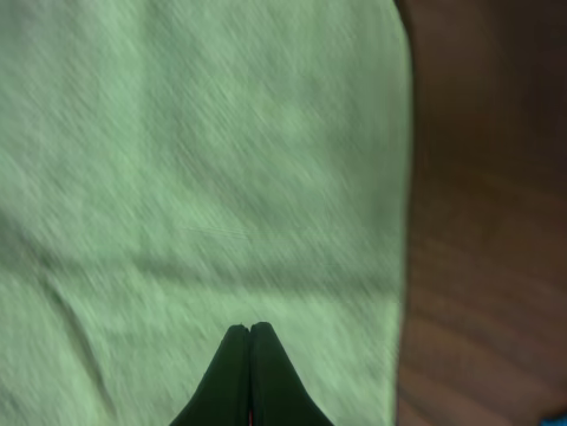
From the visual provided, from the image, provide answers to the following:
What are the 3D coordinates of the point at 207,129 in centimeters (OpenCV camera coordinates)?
(-3.7, -4.0, 18.3)

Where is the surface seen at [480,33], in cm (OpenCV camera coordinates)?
(8.9, -8.2, 18.3)

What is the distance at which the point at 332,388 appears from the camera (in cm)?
18.9

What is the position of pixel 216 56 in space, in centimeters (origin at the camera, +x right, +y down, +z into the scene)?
(-3.2, -7.5, 18.1)

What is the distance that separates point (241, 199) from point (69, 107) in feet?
0.323

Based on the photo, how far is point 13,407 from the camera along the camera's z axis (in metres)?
0.184

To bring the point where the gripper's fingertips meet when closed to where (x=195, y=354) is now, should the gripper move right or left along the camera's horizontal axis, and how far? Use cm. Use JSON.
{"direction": "left", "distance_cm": 3.4}

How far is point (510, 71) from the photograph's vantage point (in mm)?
184

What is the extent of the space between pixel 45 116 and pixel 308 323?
0.167m

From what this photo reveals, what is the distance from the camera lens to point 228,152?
0.183 meters

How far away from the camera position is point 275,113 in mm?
183

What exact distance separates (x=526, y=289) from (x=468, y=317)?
0.096 feet

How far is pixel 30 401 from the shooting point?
184 millimetres

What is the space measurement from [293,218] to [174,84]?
87mm

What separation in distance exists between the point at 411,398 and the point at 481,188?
10.5cm

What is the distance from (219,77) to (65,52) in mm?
79

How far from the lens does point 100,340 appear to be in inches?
7.27

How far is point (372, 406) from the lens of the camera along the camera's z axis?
191 millimetres

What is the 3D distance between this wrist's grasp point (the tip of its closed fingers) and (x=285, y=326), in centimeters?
9.6

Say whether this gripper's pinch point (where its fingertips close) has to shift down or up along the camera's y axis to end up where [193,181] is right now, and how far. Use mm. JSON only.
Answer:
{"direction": "up", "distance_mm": 50}

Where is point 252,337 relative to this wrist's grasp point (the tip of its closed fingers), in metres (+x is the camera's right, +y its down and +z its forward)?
(0.003, -0.007, -0.011)

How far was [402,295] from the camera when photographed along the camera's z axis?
189 mm
